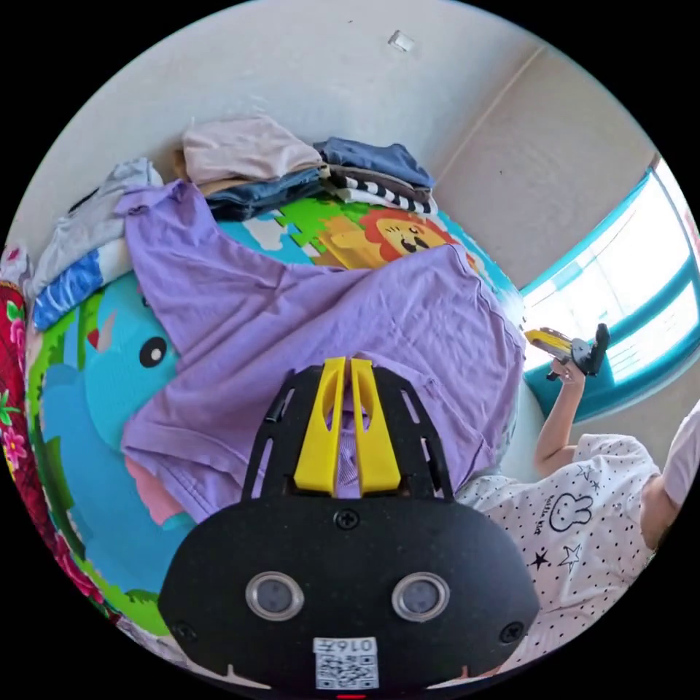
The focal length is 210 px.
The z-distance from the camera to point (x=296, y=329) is 324 mm.
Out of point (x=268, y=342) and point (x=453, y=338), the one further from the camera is point (x=453, y=338).
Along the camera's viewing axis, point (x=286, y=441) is 73 mm out.
